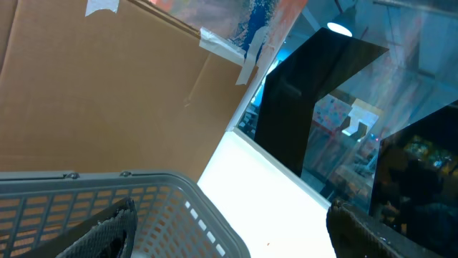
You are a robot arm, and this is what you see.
**How far must the jaws travel forward to reach the level of the grey basket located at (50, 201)?
Options: 23 cm | 34 cm**
23 cm

**What is the lateral distance, with direction, from the gripper tips to the grey basket?
Options: right by 31 cm | left by 31 cm**
left by 31 cm

